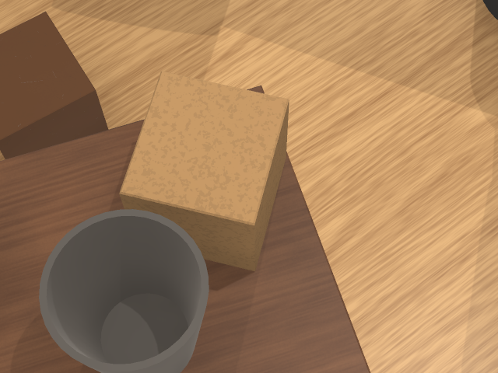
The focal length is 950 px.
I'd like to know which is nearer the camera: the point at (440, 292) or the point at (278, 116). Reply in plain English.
Pretty sure it's the point at (278, 116).

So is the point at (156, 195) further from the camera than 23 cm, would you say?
Yes

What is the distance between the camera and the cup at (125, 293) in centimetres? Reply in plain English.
The camera is 45.6 cm from the cup at (125, 293).

